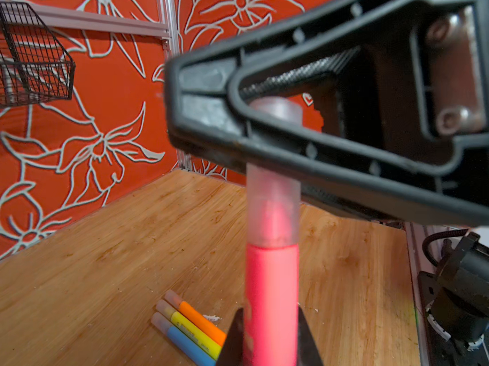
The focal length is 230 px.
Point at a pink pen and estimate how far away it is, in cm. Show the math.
Location: (275, 362)
Edges: (245, 283), (297, 284)
Span in the image = sqrt((297 - 245)^2 + (284 - 283)^2) = 52 px
Physical span: about 1.3 cm
Distance = focal length * physical span / span in the image = 230 * 1.3 / 52 = 5.8 cm
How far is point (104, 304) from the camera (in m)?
0.375
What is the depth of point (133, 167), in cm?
69.5
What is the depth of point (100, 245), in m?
0.485
